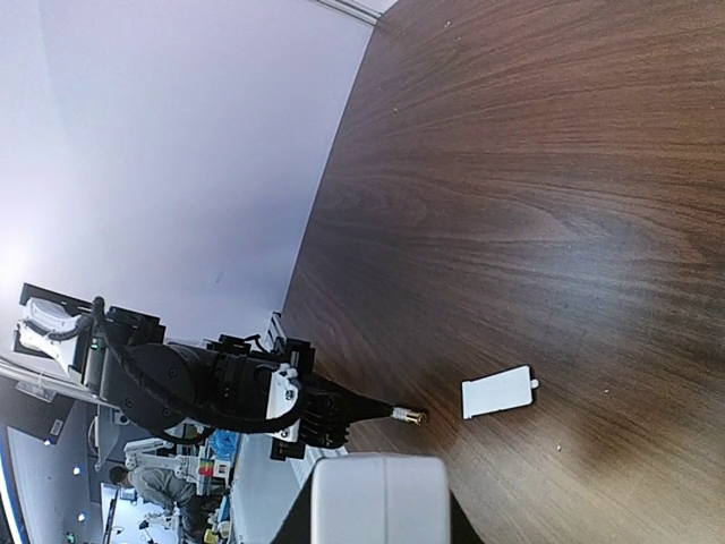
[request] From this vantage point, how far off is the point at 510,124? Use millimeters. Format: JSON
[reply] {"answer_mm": 281}
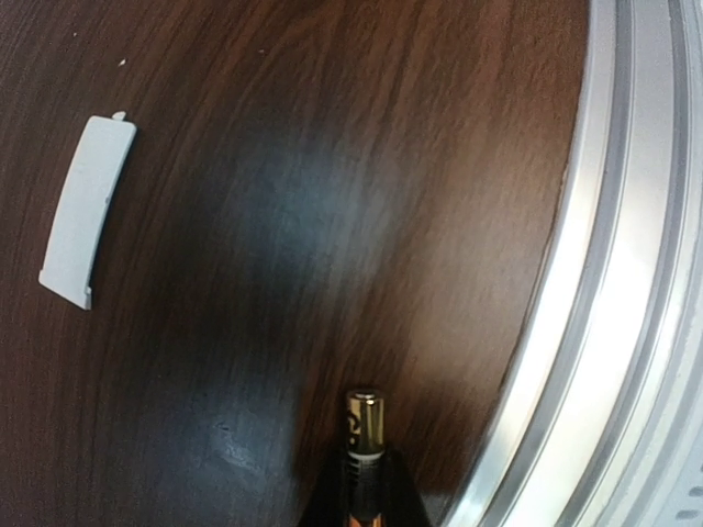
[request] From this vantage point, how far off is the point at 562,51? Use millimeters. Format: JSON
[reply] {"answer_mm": 95}
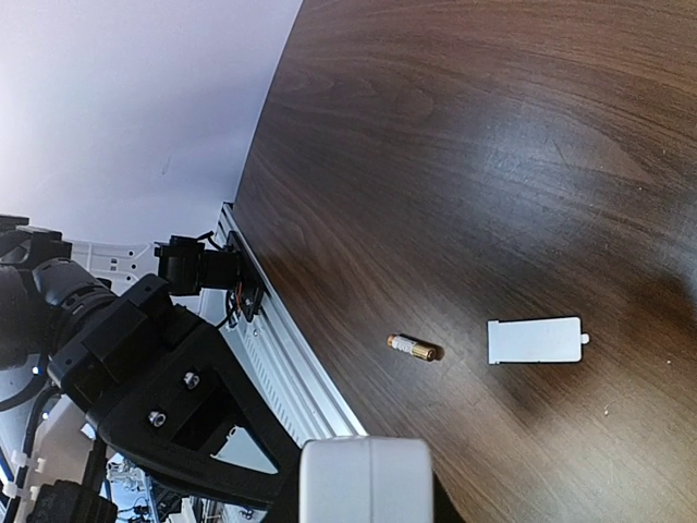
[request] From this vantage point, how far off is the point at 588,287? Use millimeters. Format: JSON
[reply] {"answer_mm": 170}
